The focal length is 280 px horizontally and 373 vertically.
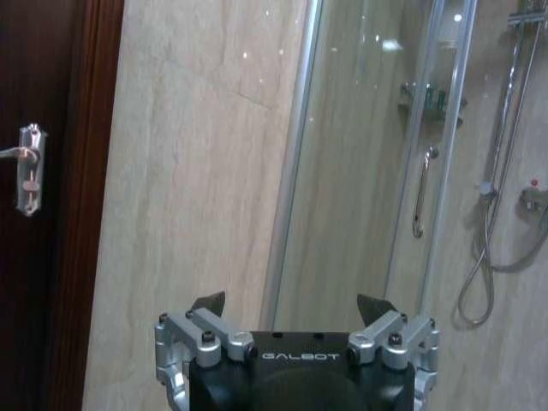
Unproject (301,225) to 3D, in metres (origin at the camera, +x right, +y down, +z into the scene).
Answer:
(0.070, 0.043, 0.870)

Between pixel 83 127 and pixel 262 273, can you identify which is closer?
pixel 83 127

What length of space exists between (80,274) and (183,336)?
0.590 m

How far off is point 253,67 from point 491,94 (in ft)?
3.429

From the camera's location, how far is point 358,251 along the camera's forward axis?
73.1cm

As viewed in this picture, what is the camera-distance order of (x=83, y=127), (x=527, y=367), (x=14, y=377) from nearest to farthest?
(x=83, y=127)
(x=14, y=377)
(x=527, y=367)

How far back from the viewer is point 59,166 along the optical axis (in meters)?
0.593

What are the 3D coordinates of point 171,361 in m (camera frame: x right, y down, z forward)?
(-0.064, 0.069, 0.166)

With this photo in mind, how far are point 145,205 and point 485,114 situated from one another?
1.349m

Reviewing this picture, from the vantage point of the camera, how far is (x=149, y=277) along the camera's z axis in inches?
28.33

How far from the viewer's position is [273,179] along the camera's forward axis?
917mm

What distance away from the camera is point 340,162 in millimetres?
797

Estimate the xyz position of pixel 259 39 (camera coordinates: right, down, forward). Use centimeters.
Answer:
(-5.9, -36.9, 83.0)

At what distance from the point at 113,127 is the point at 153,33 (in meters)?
0.189

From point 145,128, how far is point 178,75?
12.8 cm

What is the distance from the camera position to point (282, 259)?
2.990ft

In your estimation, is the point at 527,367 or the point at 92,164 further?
the point at 527,367

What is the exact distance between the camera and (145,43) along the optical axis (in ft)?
2.137

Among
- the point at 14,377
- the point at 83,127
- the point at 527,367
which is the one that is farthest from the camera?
the point at 527,367

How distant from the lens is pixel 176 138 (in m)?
0.717

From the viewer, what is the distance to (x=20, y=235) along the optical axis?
628 mm

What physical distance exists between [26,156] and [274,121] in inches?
24.23

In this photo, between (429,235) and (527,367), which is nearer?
(429,235)
